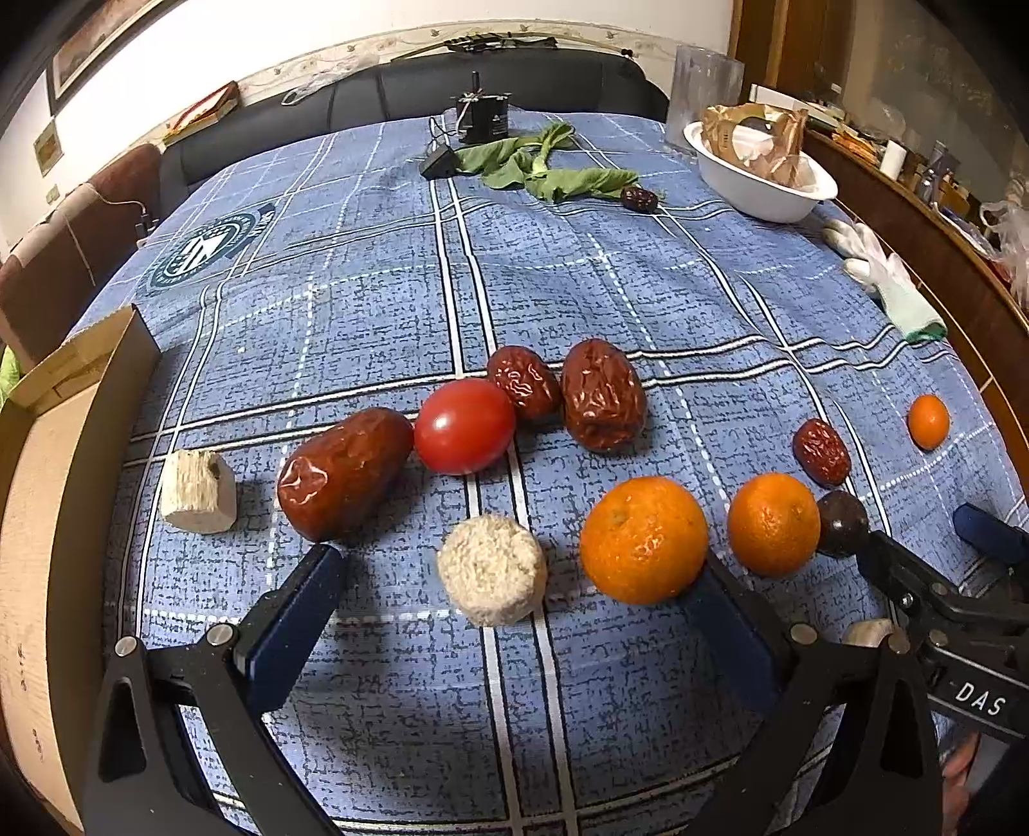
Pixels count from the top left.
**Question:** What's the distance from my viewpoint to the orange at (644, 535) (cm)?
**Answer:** 9.0 cm

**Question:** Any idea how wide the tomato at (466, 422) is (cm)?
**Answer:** 3.0 cm

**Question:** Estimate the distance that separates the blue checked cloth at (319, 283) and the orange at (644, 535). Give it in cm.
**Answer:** 19.4 cm

